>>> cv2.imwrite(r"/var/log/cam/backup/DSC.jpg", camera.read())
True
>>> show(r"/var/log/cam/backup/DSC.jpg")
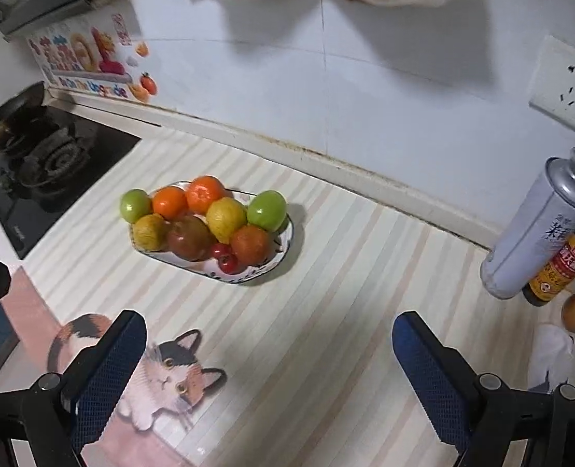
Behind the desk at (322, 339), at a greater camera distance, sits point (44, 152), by 26.3 cm.
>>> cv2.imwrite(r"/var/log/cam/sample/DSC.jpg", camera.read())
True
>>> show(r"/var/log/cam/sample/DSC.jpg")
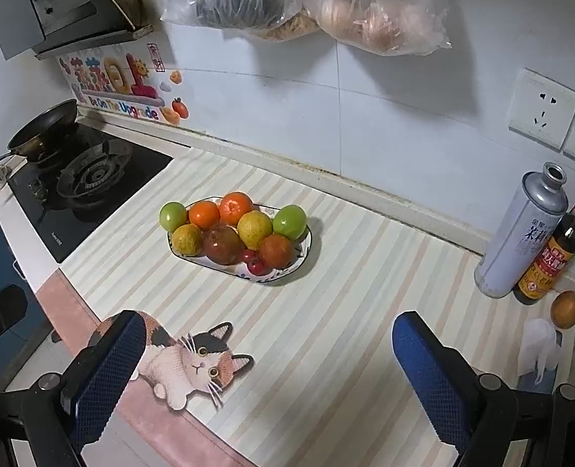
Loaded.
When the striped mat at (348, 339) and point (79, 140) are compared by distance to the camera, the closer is the striped mat at (348, 339).
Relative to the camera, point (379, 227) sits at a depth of 57.4 cm.
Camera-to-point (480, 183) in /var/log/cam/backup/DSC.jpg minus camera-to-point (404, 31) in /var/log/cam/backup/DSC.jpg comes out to 9.5 cm.
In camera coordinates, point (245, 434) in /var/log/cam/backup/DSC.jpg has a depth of 32.8 cm.
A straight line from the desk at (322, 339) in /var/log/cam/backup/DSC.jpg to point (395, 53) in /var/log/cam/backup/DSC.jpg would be 36.3 cm long.
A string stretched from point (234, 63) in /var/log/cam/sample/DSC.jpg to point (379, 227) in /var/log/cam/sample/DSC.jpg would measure 40.7 cm.
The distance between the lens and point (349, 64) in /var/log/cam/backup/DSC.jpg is 36.6 cm.
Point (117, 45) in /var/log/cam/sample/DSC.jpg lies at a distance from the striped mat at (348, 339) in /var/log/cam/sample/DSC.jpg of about 89.0 cm.
